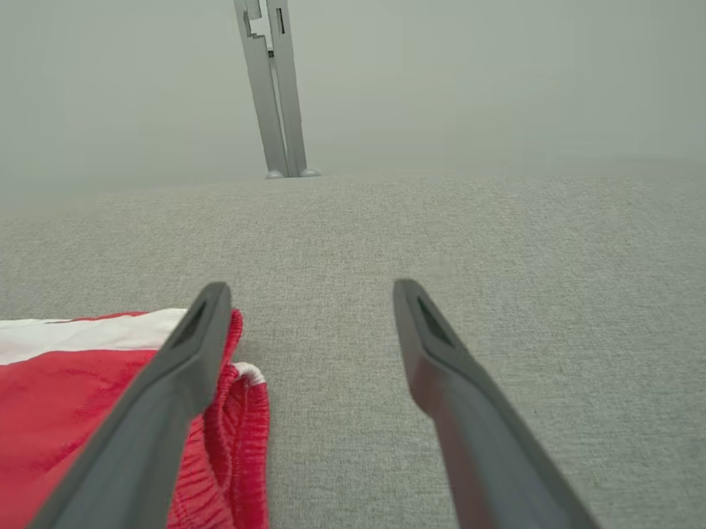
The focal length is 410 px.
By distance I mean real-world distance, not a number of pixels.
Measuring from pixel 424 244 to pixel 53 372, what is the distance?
26.8 cm

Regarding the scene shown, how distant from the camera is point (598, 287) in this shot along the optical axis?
0.29m

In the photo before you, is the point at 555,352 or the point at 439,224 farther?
the point at 439,224

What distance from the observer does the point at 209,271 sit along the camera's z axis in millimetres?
310

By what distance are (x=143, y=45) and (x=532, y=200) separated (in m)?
0.62

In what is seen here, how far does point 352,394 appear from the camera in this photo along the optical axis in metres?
0.23

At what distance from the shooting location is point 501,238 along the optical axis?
0.34 m

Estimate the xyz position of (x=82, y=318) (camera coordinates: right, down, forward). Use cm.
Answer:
(-18.3, 3.7, 25.4)

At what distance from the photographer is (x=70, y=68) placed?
24.74 inches

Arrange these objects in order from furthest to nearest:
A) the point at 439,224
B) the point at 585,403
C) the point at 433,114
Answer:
the point at 433,114 > the point at 439,224 > the point at 585,403

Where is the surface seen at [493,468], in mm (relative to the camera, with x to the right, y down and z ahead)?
(21, 31, 66)

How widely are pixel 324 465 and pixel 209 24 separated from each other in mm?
654

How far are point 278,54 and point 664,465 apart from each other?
0.66 metres

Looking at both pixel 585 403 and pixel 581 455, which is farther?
pixel 585 403

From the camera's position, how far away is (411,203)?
0.39 metres

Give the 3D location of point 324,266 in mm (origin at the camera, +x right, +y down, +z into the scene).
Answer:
(-21, 2, 310)

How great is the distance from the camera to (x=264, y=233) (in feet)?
1.15

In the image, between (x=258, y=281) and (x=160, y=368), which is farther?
(x=258, y=281)

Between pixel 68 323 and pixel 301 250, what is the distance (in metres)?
0.18

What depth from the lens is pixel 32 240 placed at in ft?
1.20

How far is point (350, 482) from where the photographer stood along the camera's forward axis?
19.6 cm

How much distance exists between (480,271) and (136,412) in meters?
0.27

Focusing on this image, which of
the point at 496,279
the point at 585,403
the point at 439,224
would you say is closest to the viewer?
the point at 585,403
